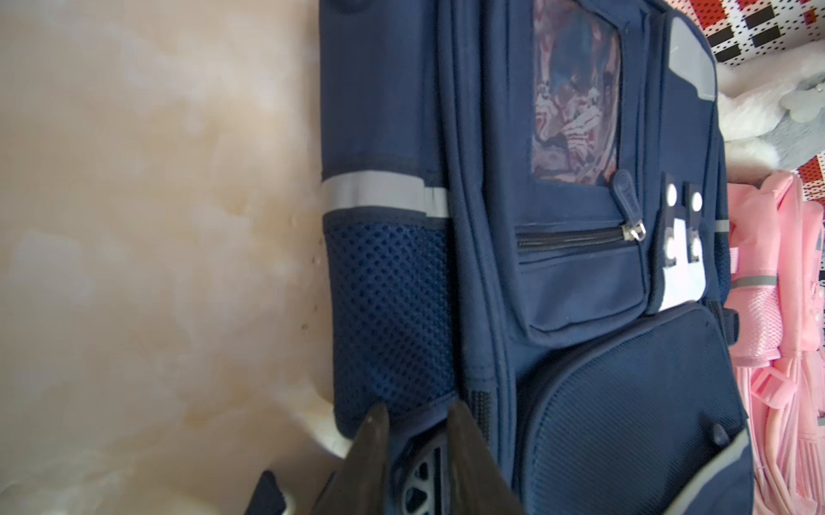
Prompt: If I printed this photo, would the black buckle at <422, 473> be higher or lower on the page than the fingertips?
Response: lower

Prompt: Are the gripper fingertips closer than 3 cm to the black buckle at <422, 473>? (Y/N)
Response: Y

